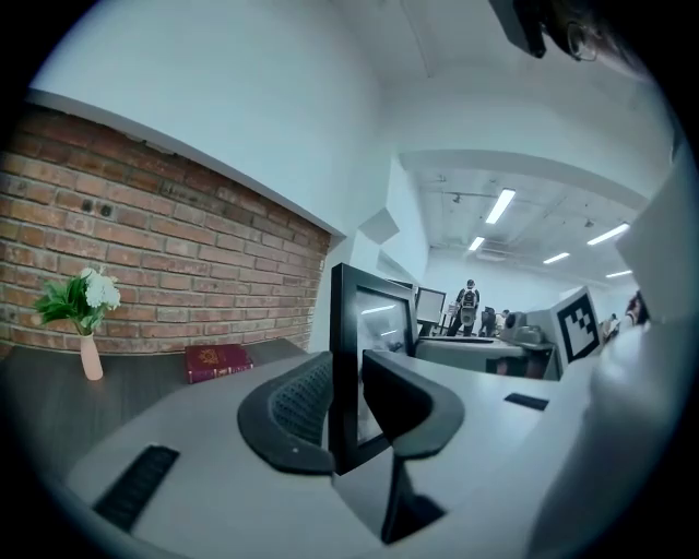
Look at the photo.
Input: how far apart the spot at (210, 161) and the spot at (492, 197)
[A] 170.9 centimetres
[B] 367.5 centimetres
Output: B
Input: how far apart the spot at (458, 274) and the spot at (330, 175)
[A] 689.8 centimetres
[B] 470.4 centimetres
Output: B
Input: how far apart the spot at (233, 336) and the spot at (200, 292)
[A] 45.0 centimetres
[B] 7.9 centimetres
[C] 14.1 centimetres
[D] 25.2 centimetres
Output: D
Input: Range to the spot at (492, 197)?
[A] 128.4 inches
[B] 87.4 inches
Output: B
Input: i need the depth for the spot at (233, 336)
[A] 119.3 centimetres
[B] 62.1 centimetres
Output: B
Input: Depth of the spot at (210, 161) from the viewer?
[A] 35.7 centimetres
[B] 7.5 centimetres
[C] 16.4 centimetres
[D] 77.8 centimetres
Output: A
